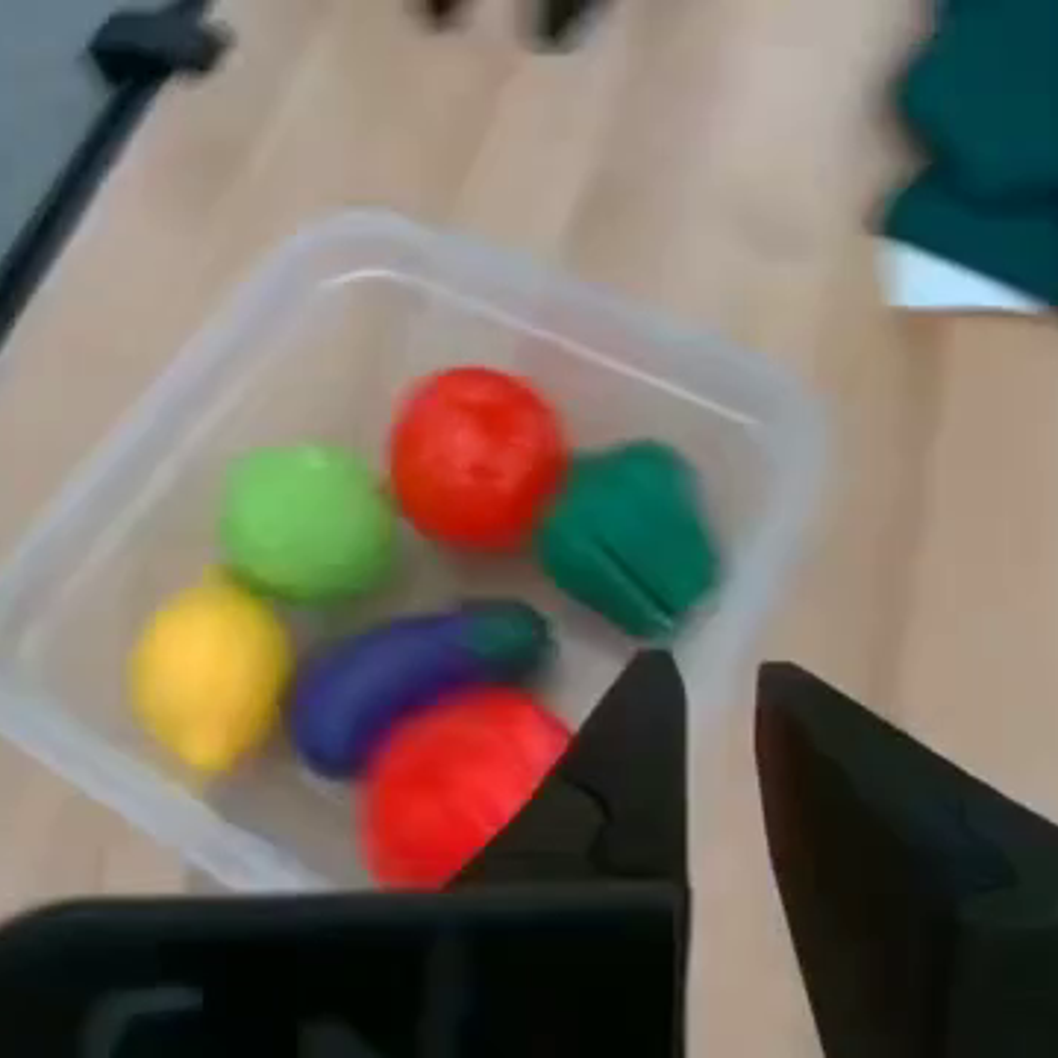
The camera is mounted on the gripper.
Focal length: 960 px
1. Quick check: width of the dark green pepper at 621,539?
around 0.048 metres
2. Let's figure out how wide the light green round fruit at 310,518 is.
around 0.045 metres
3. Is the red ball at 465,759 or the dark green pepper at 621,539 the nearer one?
the red ball
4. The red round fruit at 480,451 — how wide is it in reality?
around 0.047 metres
